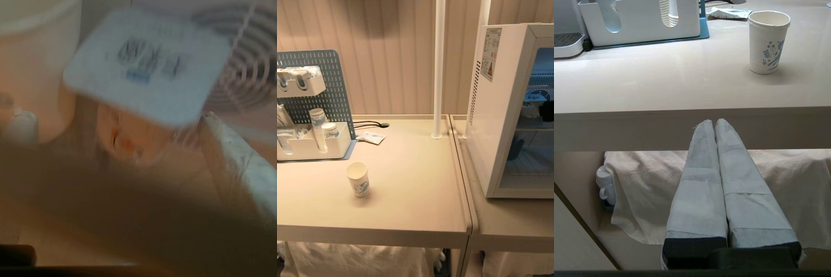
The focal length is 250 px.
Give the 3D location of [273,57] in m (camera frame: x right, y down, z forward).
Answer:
(0.073, -0.044, 0.151)

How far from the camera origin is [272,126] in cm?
19.5

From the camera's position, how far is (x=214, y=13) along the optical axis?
0.14 m

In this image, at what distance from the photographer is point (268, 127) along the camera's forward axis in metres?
0.20

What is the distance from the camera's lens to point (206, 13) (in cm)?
13.8

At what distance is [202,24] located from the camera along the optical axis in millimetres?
144

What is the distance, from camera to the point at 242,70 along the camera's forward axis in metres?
0.16

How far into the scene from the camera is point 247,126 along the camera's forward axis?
202 mm

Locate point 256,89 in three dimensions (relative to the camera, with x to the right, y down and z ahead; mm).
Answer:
(73, -31, 172)

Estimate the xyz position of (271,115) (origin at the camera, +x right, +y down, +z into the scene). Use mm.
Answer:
(89, -16, 187)

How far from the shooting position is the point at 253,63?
15.7 cm

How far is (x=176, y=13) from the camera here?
0.14 m
